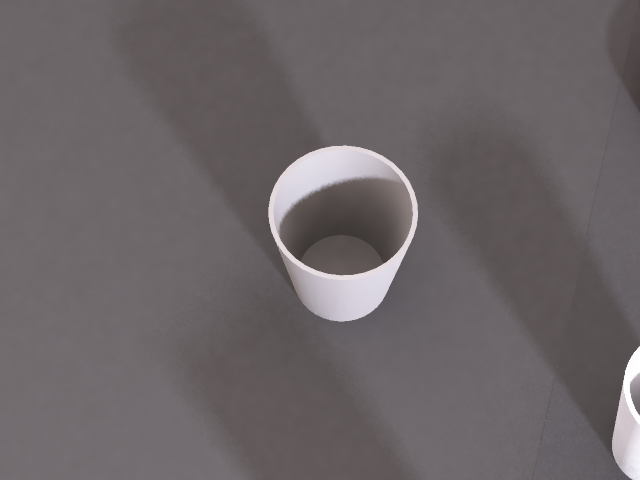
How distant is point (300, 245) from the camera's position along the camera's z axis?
40.59 inches

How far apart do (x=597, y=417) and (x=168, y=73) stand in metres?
0.369

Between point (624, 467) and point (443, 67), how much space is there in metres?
0.303

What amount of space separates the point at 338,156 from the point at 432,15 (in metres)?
0.194

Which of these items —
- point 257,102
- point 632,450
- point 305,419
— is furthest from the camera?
point 257,102

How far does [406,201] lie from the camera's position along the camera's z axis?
0.968 metres

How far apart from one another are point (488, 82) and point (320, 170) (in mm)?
176

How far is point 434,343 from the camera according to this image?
1.021 metres

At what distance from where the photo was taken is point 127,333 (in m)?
1.025

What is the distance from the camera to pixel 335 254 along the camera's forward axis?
3.422 ft

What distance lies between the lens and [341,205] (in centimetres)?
102.1

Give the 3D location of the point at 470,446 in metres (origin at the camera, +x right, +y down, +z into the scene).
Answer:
(0.092, 0.126, 0.993)

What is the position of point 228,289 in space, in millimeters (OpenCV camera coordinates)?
(-59, 32, 1037)

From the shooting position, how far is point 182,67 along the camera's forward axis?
1107 millimetres

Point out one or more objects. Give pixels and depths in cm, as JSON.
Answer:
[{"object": "cup", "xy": [342, 228], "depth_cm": 104.2}]

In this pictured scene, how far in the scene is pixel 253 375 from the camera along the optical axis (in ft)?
3.322

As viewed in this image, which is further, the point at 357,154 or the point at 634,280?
the point at 634,280

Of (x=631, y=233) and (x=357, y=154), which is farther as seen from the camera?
(x=631, y=233)
